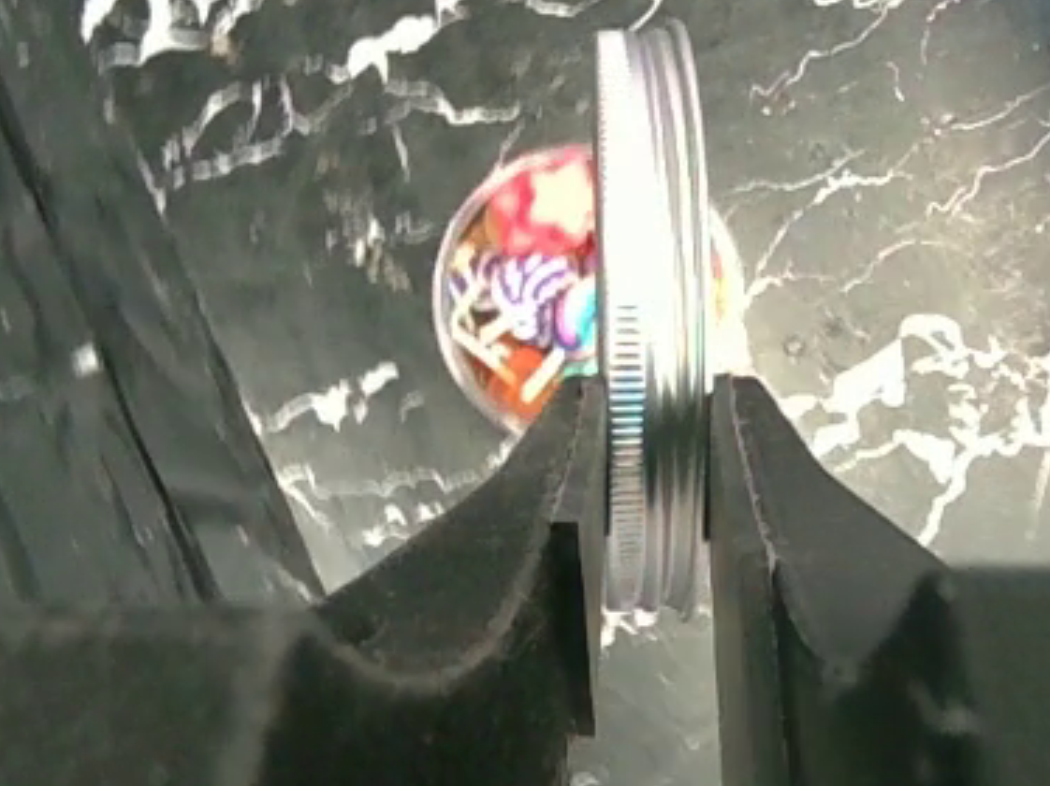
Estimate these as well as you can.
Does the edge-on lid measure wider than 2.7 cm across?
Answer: No
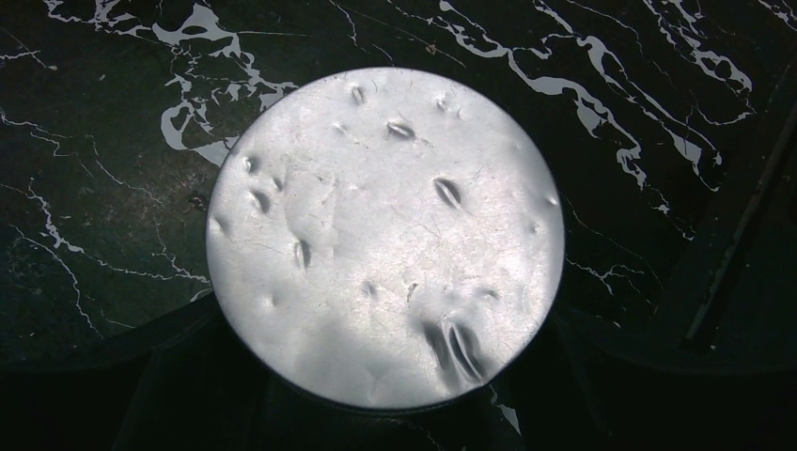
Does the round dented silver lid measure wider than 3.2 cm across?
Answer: Yes
